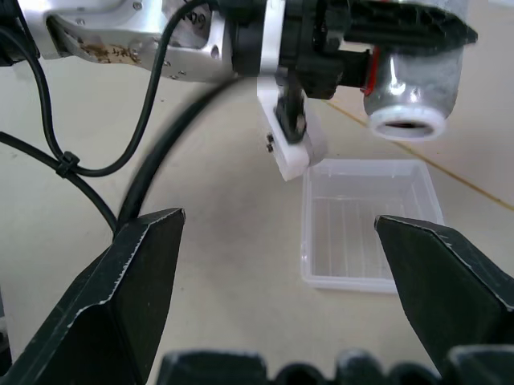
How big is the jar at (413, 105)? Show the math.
Actual size ~ 4.5 cm
Opposite edges: (413, 54), (413, 140)
Size in pixels = 140 - 54 = 86 px
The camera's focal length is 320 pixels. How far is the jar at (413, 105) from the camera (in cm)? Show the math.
Depth = focal length * actual size / size in pixels = 320 * 4.5 / 86 = 16.7 cm
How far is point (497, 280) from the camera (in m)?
0.062
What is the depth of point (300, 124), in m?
0.171
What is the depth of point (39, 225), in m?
0.308
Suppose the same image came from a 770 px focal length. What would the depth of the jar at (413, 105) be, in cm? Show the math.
Depth = focal length * actual size / size in pixels = 770 * 4.5 / 86 = 40.3 cm
